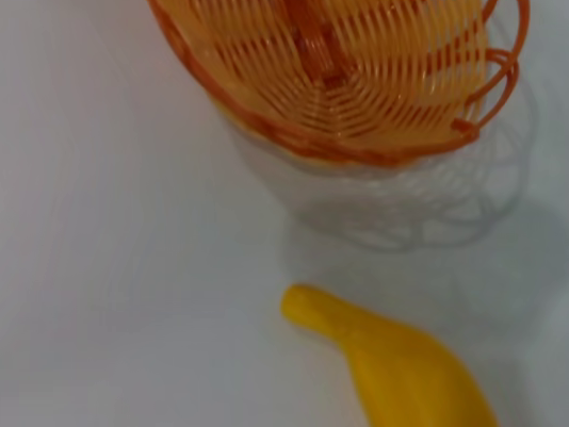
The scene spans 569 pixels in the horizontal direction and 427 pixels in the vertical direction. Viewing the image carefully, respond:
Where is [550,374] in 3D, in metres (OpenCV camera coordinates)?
(0.087, 0.053, 0.211)

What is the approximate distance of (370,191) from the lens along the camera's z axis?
0.227 m

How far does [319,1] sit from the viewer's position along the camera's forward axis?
245 millimetres

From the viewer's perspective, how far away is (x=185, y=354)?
20.4 centimetres

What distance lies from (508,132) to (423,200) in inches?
1.74

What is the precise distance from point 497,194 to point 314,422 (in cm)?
10.2

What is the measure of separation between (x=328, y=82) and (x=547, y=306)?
0.356 ft

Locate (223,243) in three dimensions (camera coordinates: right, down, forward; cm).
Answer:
(-2.1, 1.0, 21.6)

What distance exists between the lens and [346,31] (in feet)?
0.790

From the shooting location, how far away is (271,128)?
7.34 inches

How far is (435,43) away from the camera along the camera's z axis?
231mm

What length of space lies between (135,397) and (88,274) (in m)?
0.042

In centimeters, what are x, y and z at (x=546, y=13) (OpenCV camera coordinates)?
(10.5, -8.1, 25.9)

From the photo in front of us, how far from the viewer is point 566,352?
0.701ft

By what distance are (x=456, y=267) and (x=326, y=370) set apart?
0.057 meters

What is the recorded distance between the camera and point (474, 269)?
221 millimetres

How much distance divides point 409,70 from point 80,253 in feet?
0.429

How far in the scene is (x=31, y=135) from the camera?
0.224 metres
